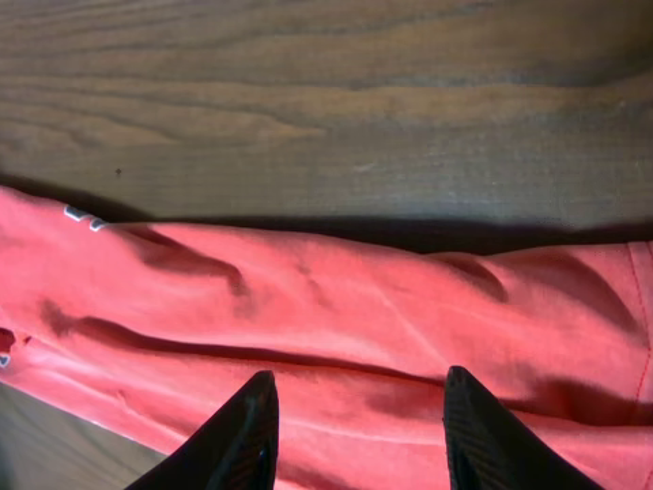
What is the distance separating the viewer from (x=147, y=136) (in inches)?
11.24

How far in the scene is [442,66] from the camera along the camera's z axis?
7.43 inches

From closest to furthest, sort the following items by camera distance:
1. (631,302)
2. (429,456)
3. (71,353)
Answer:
(631,302), (429,456), (71,353)

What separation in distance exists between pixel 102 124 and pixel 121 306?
122mm

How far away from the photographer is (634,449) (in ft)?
0.50

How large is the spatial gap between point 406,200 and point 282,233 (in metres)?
0.07

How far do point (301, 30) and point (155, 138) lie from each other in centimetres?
12.0

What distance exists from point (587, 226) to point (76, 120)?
1.064 ft

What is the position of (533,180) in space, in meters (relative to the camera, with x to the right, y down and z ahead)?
(0.087, -0.027, 0.178)

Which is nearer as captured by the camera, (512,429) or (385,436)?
(512,429)

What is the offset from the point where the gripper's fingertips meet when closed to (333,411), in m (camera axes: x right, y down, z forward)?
(-0.003, 0.050, 0.129)

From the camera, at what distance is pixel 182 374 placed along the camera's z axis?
10.98 inches

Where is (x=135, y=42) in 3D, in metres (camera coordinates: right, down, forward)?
(-0.117, -0.124, 0.278)

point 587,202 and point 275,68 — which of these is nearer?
point 587,202

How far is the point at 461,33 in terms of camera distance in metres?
0.18

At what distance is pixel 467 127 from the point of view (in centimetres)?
18.8

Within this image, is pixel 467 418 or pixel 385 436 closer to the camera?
pixel 467 418

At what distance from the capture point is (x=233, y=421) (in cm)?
7.1

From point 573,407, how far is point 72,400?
0.38 metres

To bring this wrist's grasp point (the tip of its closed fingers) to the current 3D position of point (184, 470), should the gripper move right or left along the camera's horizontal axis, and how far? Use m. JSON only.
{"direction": "left", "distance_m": 0.025}

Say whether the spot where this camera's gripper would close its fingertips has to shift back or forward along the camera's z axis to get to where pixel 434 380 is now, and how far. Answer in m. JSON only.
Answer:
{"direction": "forward", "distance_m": 0.108}

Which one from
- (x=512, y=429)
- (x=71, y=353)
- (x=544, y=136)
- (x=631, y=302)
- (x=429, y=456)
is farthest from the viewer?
(x=71, y=353)

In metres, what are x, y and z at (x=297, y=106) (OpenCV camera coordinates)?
(-0.015, -0.071, 0.228)

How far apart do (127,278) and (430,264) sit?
19.6 centimetres

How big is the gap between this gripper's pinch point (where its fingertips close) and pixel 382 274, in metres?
0.11

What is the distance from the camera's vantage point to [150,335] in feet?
0.96

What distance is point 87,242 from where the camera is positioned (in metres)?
0.30
